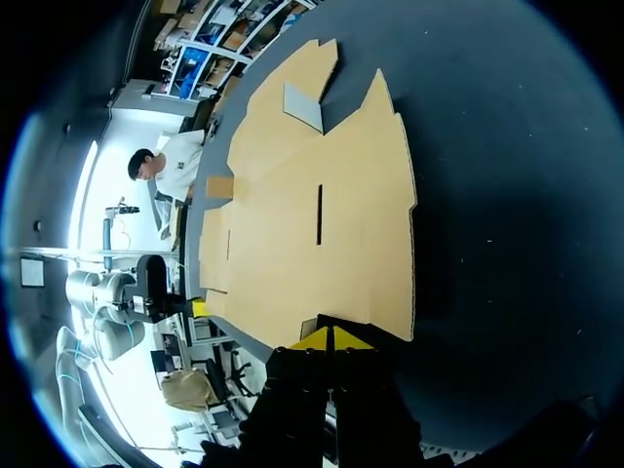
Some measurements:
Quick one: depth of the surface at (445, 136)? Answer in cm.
8.4
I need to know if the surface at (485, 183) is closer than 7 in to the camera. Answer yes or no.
Yes
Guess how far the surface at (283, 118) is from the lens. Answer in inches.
7.8
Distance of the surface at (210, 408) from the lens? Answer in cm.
146.3
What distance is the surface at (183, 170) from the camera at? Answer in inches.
46.4
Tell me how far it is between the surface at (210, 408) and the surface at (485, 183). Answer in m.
2.623
